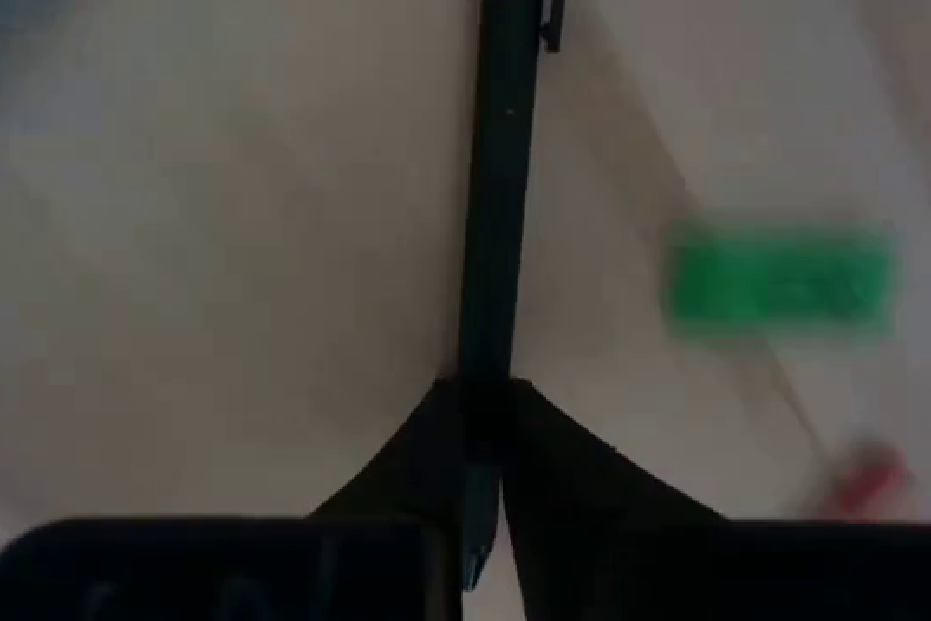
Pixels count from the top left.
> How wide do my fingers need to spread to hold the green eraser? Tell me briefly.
0.9 inches or so.
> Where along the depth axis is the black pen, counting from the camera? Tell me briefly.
Close to 3.9 inches.
